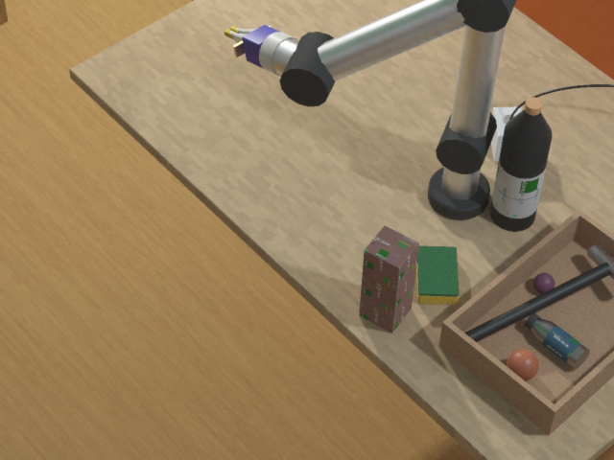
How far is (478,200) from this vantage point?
3025 mm

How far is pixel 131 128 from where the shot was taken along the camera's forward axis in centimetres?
317.7

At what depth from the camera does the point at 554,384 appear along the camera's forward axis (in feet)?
9.187

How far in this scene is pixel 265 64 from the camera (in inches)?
111.41

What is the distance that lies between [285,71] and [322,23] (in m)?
0.662

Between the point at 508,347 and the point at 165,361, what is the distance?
132.1 cm

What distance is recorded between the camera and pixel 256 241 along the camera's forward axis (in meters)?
2.997

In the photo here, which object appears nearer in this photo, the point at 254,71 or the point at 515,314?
the point at 515,314

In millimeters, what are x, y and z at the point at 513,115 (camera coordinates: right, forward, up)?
(405, 3084, 224)

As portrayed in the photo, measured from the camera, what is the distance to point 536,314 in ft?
9.367

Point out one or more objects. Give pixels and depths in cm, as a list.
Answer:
- ball (523, 363): 276.4 cm
- sponge (437, 275): 291.3 cm

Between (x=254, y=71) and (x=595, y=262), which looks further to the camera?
(x=254, y=71)

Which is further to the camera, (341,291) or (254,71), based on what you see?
(254,71)

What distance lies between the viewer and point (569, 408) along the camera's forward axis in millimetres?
2731

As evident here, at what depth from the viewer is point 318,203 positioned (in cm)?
305.8

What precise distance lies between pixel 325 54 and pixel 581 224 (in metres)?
0.613

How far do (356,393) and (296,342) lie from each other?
0.212 meters

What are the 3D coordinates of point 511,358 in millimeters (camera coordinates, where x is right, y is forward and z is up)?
(361, 2777, -227)
